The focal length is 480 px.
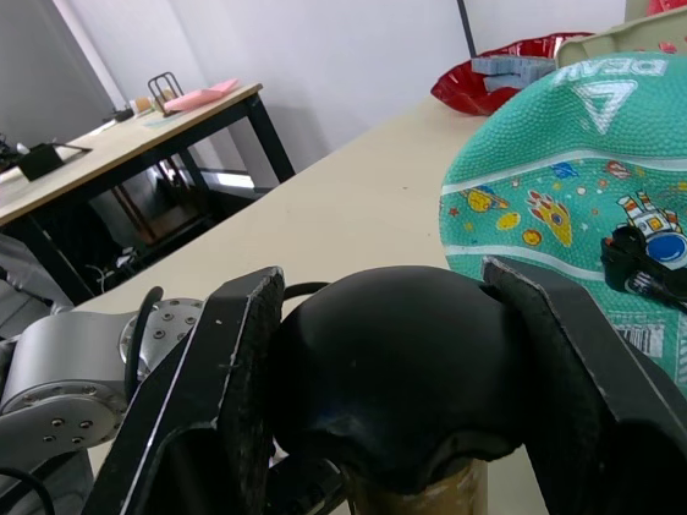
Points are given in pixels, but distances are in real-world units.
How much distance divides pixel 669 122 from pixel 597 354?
6.48 inches

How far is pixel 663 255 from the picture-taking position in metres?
0.197

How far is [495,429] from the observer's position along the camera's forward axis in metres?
0.067

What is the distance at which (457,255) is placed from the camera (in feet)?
0.811

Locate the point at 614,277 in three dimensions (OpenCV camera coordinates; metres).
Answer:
(0.115, 0.008, 0.204)

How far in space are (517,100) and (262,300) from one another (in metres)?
0.197

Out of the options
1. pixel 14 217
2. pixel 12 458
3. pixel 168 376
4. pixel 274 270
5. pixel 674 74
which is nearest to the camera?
pixel 168 376

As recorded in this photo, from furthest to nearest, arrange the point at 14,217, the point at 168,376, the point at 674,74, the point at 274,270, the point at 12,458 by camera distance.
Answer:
the point at 14,217 > the point at 12,458 > the point at 674,74 > the point at 274,270 > the point at 168,376

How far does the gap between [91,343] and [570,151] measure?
0.828 feet

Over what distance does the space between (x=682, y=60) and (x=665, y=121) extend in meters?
0.029

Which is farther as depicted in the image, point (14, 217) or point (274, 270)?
point (14, 217)

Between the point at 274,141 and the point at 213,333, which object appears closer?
the point at 213,333

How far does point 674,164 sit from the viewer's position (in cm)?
18.4

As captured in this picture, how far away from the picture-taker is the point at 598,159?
209 mm

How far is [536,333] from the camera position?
74mm

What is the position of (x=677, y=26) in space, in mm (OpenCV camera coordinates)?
(262, -181, 370)

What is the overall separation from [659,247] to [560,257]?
0.039 meters

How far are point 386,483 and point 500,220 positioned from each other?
19.8cm

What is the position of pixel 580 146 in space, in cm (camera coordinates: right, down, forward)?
(10.6, -5.0, 21.4)

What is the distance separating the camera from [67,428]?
0.766 ft

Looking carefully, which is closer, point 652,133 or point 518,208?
point 652,133

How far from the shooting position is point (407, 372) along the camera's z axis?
2.68 inches

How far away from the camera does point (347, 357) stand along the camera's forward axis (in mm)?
71
